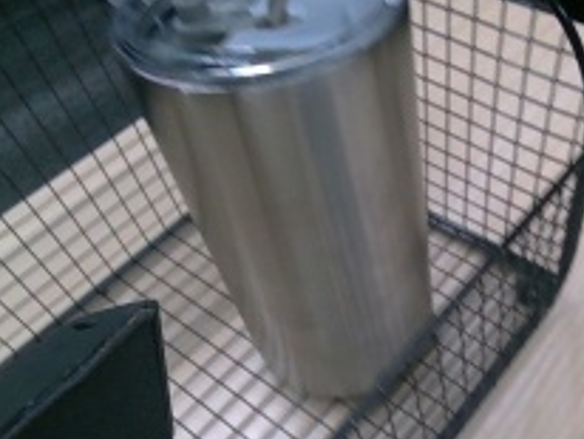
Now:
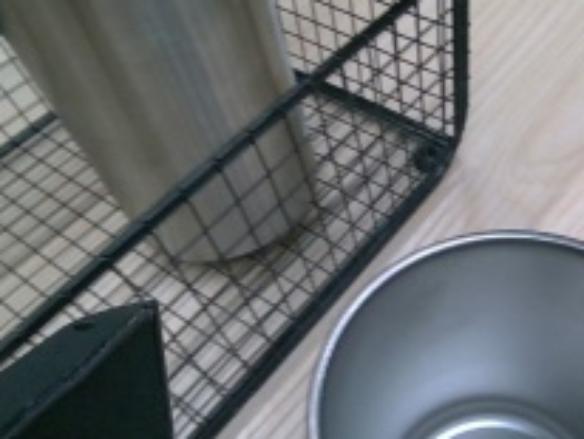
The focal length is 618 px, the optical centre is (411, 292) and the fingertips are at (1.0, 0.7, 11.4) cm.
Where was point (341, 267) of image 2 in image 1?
[457, 402]
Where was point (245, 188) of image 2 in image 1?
[374, 327]
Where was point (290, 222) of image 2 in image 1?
[408, 356]
